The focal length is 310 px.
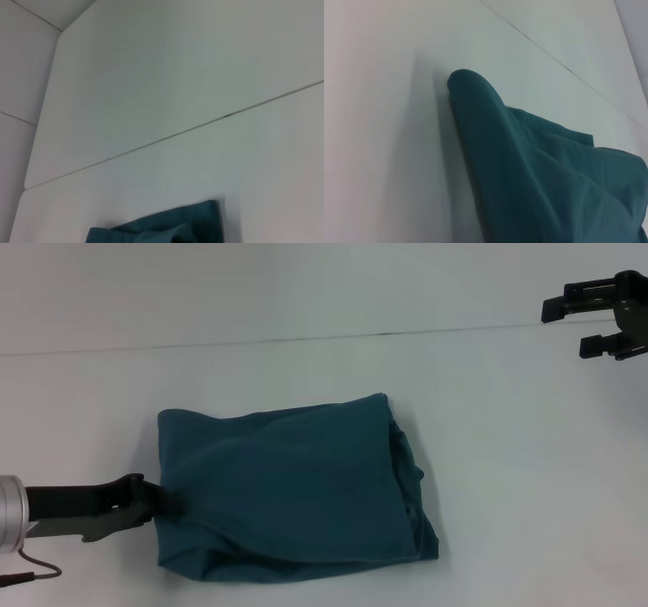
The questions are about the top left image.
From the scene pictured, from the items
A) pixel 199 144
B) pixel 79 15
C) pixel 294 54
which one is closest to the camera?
pixel 294 54

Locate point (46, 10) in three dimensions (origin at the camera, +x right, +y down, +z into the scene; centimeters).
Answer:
(-41.0, -39.0, 107.2)

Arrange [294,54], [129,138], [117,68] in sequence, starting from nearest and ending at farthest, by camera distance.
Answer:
[294,54], [129,138], [117,68]

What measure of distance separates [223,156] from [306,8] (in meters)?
0.229

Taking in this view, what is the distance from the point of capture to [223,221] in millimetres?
390

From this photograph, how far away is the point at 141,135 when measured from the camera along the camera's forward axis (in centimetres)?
57.5

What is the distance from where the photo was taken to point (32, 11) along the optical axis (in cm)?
107.8

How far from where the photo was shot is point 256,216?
361 millimetres

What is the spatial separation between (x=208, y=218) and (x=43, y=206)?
0.509m

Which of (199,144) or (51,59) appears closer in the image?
(199,144)

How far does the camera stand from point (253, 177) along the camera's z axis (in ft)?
1.251

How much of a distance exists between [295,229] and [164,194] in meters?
0.206

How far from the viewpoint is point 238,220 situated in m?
0.375

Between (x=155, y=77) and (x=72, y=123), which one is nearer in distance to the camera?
(x=155, y=77)

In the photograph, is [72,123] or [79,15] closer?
[72,123]

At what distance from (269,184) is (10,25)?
3.320 feet

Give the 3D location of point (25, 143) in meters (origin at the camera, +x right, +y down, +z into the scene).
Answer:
(-0.437, 0.065, 0.973)

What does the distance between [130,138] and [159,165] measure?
114mm

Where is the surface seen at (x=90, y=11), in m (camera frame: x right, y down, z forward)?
(-0.247, -0.372, 1.025)

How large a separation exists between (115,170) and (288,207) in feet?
1.129

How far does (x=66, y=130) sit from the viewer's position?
2.688ft

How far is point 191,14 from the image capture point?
60.6 cm

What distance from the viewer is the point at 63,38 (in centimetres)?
112.4
